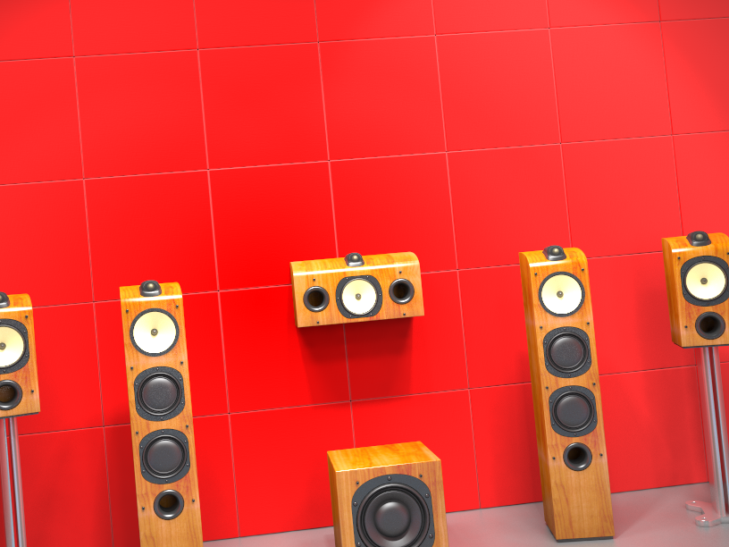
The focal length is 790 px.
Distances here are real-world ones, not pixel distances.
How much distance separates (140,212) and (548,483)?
6.19ft

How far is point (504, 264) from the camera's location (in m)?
3.37

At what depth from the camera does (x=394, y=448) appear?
2.94 m

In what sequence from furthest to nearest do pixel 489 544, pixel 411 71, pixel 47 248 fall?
pixel 411 71
pixel 47 248
pixel 489 544

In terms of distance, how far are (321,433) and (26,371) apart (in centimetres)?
119

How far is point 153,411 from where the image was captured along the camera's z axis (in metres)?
2.63

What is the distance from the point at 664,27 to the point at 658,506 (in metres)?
2.02

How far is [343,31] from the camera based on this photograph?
3.31 m

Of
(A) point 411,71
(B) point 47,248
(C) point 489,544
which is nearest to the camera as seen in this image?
(C) point 489,544

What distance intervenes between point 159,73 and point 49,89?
44 centimetres

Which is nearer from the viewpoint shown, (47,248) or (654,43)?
(47,248)

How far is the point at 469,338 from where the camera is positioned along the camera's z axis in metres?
3.34

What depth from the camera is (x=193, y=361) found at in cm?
319

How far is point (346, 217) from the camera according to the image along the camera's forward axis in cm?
329

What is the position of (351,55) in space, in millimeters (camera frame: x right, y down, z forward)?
(-55, -912, 3314)

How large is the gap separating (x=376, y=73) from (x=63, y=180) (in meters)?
1.36

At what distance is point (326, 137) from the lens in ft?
10.8

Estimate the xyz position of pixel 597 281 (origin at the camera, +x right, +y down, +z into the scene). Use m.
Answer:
(0.99, 0.03, 3.42)

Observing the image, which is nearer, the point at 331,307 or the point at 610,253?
the point at 331,307

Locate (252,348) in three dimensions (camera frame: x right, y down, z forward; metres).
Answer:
(-0.46, 0.30, 3.22)

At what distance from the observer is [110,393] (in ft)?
10.3

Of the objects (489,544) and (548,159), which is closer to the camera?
(489,544)

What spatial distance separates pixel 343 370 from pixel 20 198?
4.84ft
